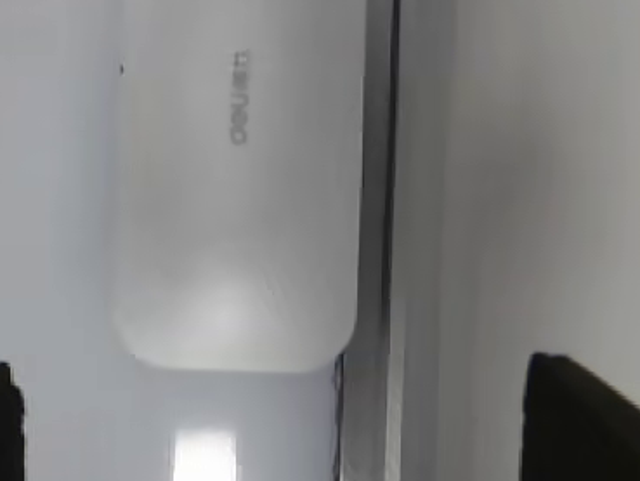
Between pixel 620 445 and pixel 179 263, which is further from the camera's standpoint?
pixel 179 263

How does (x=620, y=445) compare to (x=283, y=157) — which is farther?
(x=283, y=157)

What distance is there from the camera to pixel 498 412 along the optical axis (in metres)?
0.25

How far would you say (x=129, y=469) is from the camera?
24.5 centimetres

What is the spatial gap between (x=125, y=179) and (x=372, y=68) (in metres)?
0.07

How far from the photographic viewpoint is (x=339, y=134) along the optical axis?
0.22 meters

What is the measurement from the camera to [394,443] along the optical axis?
0.24 meters

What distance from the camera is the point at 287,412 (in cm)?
24.7

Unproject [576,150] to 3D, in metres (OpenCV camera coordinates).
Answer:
(0.076, -0.027, 0.258)

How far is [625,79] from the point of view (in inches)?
10.22

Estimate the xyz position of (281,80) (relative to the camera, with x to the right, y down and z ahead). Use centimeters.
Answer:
(-1.0, -4.2, 22.4)

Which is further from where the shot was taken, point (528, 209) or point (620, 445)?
point (528, 209)

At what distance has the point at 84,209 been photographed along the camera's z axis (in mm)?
248

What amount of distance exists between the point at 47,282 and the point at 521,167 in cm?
14.4

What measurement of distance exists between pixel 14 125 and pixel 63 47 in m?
0.03

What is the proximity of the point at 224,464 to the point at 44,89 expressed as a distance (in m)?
0.12

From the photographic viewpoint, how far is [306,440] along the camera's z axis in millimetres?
247

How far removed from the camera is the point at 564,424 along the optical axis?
0.11m

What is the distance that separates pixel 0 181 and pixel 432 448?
15.0 cm

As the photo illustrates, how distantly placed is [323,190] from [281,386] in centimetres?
6.2

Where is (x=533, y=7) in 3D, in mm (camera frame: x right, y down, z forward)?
(64, -70, 260)
